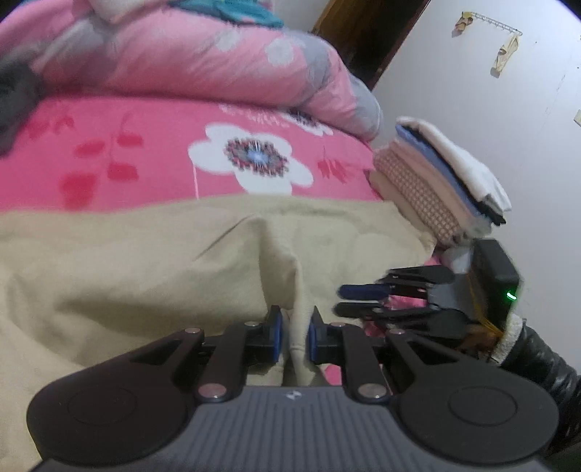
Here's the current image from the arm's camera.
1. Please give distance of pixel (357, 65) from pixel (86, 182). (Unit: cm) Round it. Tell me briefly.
249 cm or so.
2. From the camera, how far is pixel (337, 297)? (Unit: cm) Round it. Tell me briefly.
Maybe 30 cm.
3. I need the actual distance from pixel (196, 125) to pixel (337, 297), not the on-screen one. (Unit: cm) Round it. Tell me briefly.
Close to 41 cm.
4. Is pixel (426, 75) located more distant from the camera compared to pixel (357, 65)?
No.
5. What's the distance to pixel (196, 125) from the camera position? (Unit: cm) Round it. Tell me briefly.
Pixel (196, 125) sits about 46 cm away.
